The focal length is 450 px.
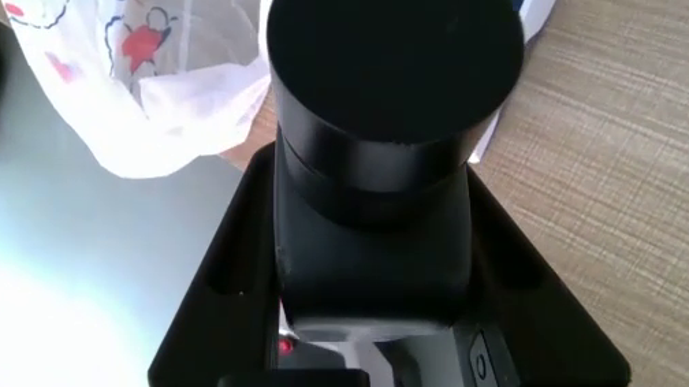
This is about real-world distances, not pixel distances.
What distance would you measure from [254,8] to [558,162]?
25.1 cm

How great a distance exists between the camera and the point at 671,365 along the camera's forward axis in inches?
9.54

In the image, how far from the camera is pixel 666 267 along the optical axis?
0.244m

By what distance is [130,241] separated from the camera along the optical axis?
1381mm

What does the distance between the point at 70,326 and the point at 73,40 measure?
152.5 centimetres

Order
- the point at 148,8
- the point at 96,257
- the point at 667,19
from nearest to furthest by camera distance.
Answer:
the point at 667,19, the point at 148,8, the point at 96,257

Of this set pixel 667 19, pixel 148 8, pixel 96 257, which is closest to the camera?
pixel 667 19

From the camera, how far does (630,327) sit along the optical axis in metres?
0.249

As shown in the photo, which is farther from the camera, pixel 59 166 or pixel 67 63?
pixel 59 166

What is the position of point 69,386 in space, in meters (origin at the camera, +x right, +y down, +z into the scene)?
(-0.967, 0.678, 1.515)

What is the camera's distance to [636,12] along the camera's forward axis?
246 mm

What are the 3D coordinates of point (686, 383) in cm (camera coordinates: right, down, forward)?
(17.3, 9.6, 24.0)

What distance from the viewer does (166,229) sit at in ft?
4.326

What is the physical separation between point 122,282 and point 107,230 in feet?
0.584

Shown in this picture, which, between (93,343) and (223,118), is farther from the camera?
(93,343)

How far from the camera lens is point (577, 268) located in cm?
26.0

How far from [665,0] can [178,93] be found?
0.310 m

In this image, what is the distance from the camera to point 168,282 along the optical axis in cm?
132.8

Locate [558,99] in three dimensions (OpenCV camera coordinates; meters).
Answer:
(0.123, -0.055, 0.263)

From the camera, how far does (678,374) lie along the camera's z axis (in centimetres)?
24.1

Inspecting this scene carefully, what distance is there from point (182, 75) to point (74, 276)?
4.790 feet

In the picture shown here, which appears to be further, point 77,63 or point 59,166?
point 59,166

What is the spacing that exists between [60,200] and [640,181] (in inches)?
67.31
